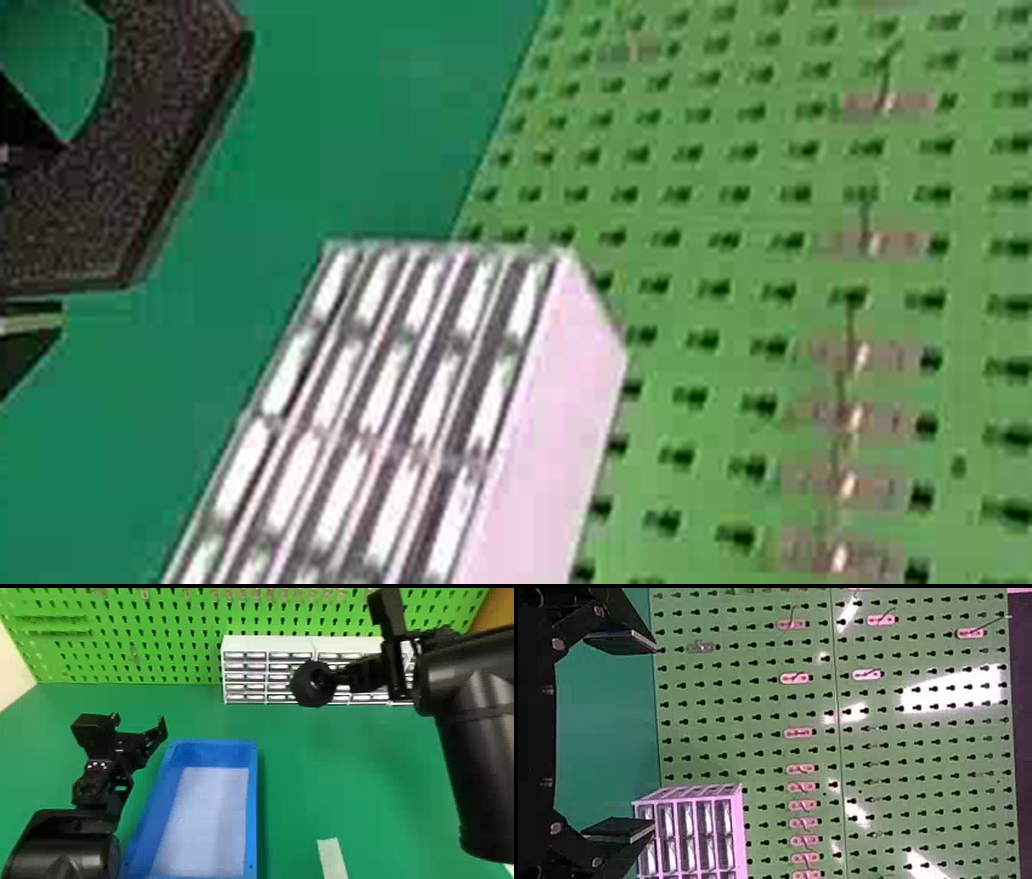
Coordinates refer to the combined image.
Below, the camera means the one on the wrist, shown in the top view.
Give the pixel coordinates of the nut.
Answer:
[164, 32]

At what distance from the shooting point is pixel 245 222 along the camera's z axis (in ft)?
1.969

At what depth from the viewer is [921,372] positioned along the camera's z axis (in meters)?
0.617

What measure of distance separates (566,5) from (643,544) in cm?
65.5

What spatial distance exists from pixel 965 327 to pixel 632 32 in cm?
47.4

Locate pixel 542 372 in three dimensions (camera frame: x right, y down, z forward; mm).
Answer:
(16, 53, 566)

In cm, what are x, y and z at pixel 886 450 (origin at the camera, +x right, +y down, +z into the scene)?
(24.2, 10.4, 59.7)

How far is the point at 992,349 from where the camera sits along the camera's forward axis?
611mm

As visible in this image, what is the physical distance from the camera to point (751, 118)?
80.8 cm

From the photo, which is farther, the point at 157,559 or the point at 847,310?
the point at 847,310

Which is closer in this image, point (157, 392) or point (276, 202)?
point (157, 392)

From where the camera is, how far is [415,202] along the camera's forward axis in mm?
796

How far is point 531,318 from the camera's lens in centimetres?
56.0

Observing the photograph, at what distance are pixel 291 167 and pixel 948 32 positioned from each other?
0.586 m

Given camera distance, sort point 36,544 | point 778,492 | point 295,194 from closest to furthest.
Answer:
point 36,544, point 778,492, point 295,194

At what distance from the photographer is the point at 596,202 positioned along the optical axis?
2.664ft

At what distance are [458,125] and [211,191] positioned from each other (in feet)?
1.134

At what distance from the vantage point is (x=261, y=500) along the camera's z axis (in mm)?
558
